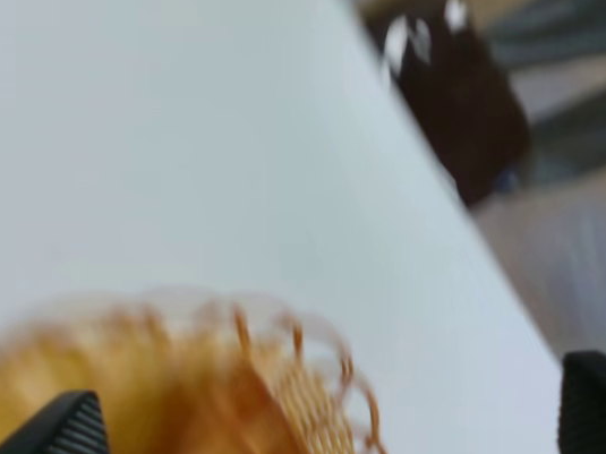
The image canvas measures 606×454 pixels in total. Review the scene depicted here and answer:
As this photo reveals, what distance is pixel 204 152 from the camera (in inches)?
11.82

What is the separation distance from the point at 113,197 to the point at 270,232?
7.4 cm

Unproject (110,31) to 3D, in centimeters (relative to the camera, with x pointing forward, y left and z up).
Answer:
(28.8, 8.0, 8.2)

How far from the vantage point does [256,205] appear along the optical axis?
311 millimetres

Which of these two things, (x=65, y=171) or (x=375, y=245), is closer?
(x=65, y=171)

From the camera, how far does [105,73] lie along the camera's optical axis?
0.922ft

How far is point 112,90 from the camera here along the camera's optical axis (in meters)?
0.280

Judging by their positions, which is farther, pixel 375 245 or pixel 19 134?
pixel 375 245

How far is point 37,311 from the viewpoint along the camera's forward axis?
0.236 m

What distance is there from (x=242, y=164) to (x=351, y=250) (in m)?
0.071

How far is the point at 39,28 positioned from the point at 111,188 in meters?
0.067

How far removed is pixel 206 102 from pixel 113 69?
0.143 ft

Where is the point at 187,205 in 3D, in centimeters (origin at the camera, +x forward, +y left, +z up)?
(28.7, 4.8, 0.9)

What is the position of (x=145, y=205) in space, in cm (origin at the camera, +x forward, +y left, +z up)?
(27.5, 6.3, 0.9)

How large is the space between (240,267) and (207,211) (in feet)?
0.092

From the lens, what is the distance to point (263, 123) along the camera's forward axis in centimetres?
32.7

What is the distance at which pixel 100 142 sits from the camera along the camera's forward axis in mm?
270

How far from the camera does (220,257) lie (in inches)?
11.41

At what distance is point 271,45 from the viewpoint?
34.7 centimetres

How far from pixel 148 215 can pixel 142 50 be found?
0.245ft
